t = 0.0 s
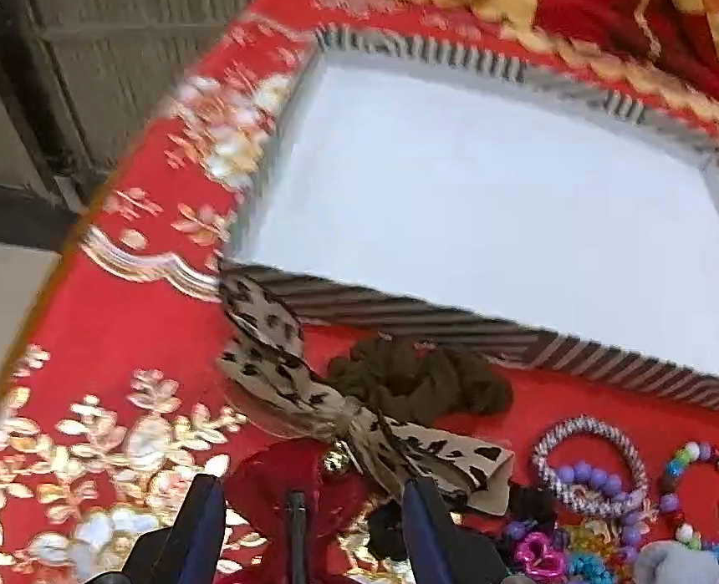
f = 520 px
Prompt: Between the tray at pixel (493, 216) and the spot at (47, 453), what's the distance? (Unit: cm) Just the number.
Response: 26.7

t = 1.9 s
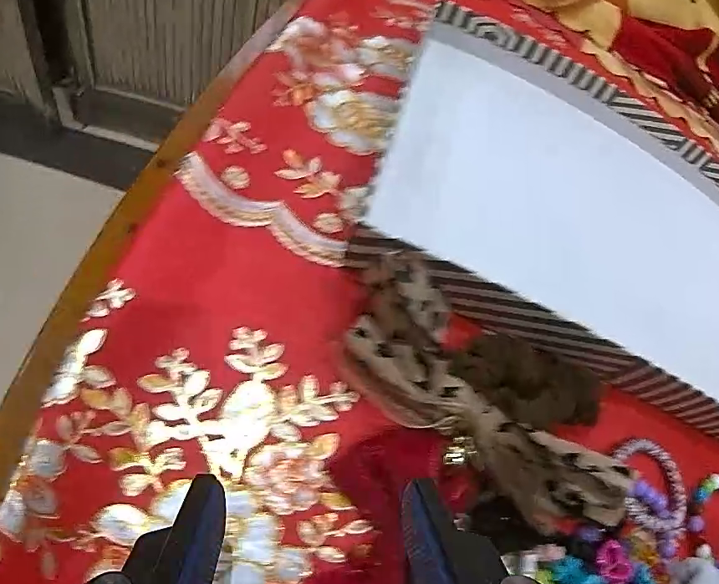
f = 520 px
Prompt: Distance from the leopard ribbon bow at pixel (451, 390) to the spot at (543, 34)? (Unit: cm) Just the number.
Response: 38.4

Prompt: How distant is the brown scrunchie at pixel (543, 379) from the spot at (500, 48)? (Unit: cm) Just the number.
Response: 25.5

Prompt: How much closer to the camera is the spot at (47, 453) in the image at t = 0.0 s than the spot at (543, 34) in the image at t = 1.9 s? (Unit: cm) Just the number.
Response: 22.6

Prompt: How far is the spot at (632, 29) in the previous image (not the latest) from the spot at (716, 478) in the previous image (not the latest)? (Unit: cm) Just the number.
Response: 45.2

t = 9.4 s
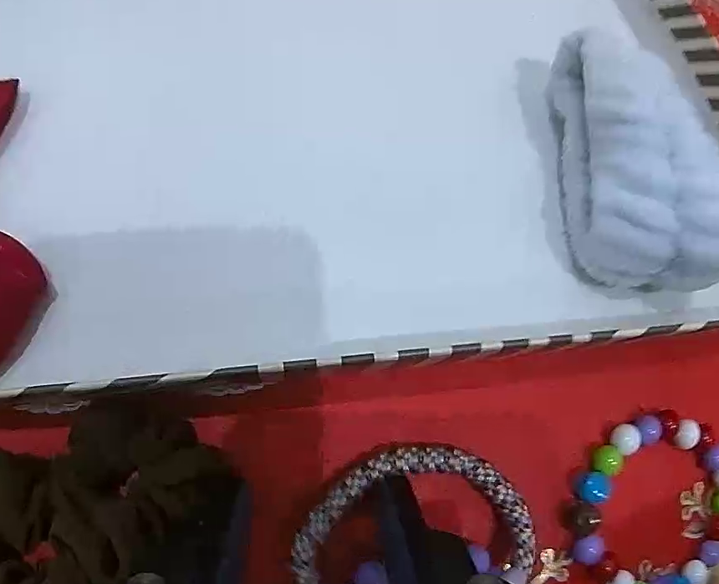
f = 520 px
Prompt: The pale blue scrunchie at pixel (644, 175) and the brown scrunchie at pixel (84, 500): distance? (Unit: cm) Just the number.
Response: 16.1

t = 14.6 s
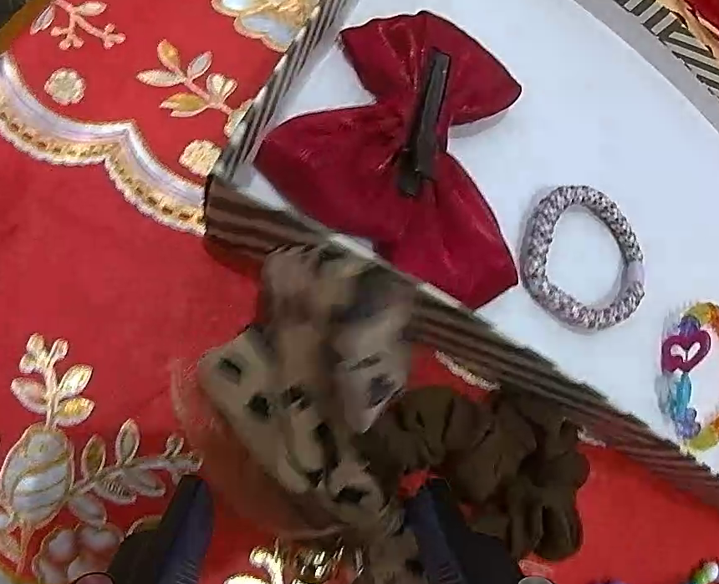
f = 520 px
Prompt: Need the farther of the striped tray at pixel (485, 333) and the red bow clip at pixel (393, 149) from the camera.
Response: red bow clip

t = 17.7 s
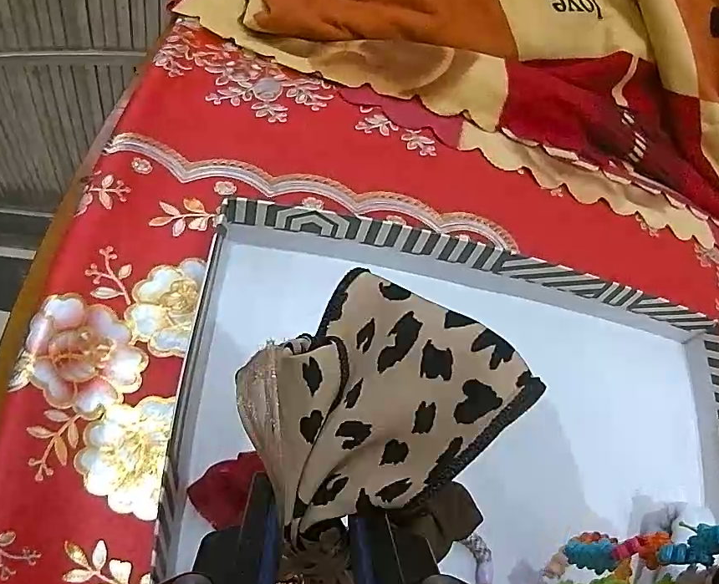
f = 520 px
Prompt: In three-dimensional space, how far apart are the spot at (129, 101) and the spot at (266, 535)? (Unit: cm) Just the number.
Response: 29.6

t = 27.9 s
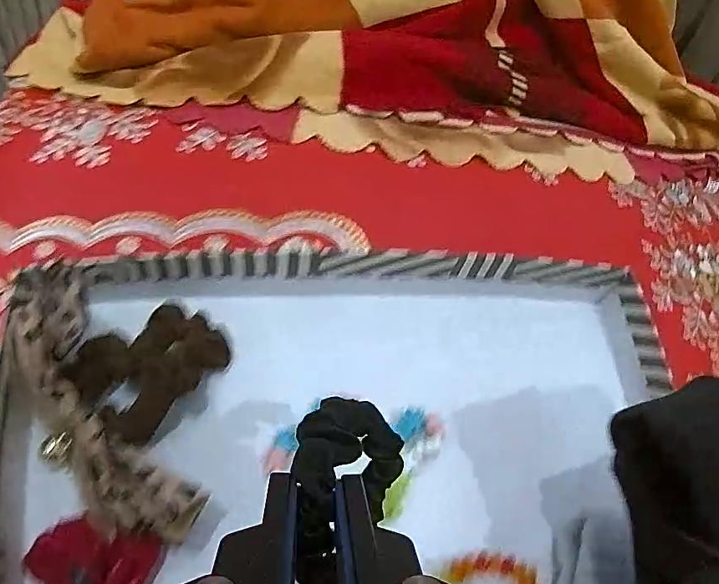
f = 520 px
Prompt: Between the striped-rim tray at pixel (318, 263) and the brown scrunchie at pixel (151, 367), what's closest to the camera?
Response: brown scrunchie

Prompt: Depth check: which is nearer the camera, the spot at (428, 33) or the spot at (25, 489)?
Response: spot at (25, 489)

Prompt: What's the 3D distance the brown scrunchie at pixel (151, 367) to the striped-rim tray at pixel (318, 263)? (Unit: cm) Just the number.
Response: 9.0

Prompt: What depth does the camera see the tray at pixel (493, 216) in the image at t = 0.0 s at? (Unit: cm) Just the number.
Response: 29.4

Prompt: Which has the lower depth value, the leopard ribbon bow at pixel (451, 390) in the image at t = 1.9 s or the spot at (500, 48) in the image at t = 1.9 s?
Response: leopard ribbon bow at pixel (451, 390) in the image at t = 1.9 s

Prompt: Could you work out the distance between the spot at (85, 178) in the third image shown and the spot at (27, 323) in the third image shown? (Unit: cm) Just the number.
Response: 4.8

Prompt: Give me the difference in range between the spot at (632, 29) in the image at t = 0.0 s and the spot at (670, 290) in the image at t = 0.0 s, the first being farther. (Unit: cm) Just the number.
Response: 16.4

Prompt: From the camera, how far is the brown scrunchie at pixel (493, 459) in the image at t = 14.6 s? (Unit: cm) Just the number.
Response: 12.2

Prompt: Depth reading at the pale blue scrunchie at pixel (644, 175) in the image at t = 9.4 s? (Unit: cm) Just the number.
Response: 12.5

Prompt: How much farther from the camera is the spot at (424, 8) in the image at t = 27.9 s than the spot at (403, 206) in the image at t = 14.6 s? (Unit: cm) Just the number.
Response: 23.2

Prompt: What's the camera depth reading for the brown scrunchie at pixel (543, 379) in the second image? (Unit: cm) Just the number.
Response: 20.5

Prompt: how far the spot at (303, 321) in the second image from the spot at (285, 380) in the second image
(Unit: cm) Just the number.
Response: 2.8

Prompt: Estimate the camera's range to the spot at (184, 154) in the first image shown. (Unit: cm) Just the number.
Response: 29.7

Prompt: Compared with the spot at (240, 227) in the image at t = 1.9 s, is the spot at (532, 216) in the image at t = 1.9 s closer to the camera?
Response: No.

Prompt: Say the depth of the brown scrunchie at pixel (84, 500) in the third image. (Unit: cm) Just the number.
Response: 9.1

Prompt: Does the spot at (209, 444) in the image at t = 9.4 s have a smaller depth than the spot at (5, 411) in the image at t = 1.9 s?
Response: Yes.

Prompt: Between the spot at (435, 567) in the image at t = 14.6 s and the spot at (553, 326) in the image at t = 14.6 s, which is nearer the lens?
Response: spot at (435, 567) in the image at t = 14.6 s

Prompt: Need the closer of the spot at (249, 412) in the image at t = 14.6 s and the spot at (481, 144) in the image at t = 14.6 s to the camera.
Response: spot at (249, 412) in the image at t = 14.6 s

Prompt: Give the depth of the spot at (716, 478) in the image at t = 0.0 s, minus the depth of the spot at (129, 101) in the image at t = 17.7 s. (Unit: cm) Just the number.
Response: -7.2

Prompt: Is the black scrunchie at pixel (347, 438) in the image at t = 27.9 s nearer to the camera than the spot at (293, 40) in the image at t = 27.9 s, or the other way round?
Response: black scrunchie at pixel (347, 438) in the image at t = 27.9 s

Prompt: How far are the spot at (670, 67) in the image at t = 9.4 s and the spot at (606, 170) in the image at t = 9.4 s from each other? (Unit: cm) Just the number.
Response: 10.2

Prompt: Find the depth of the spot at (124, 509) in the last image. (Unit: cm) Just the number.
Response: 17.6

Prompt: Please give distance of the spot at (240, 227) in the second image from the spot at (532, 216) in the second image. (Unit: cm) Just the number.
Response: 16.4

